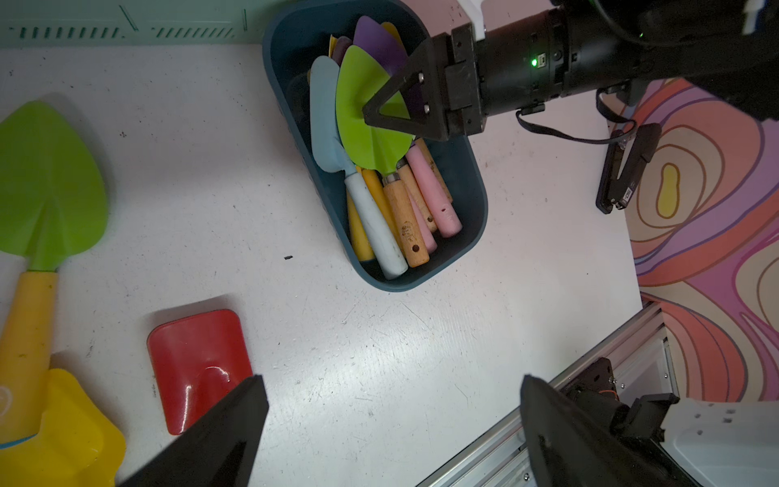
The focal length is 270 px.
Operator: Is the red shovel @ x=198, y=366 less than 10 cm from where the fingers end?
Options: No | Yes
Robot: No
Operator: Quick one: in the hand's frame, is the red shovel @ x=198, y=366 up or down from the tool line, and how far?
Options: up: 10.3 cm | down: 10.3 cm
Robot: down: 10.3 cm
